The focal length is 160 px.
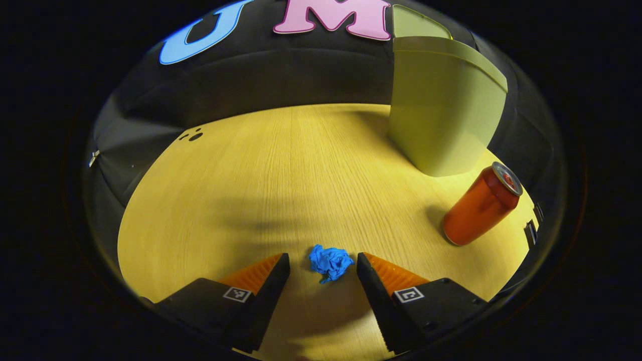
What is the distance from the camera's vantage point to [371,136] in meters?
0.325

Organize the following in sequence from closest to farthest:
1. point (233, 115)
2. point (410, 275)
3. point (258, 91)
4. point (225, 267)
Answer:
point (410, 275) → point (225, 267) → point (258, 91) → point (233, 115)

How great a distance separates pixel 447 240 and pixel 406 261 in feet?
0.238

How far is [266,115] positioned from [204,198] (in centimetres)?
35.7

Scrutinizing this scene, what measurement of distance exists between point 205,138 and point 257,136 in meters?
0.190

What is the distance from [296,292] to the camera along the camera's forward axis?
11.9cm

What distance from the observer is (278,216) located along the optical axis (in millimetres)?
184

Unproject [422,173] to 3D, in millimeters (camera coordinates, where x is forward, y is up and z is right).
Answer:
(241, 24, 175)

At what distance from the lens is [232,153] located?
0.287 m

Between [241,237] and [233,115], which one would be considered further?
[233,115]

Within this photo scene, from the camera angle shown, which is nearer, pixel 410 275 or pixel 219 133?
pixel 410 275

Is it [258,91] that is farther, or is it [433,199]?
[258,91]

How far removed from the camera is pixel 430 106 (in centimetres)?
17.4

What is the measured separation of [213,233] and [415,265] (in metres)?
0.241

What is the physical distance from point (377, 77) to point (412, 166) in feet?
1.204

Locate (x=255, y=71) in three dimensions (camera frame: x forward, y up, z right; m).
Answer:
(0.320, 0.369, -0.188)

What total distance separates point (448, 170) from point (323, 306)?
11.48 inches

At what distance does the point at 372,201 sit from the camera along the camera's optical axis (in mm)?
200

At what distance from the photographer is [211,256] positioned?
0.138 meters

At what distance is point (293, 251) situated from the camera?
0.497 feet

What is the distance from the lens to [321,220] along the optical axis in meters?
0.181

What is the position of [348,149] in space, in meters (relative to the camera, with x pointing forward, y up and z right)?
(0.287, 0.077, 0.051)

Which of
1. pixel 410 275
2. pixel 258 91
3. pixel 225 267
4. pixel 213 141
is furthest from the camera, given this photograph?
pixel 258 91
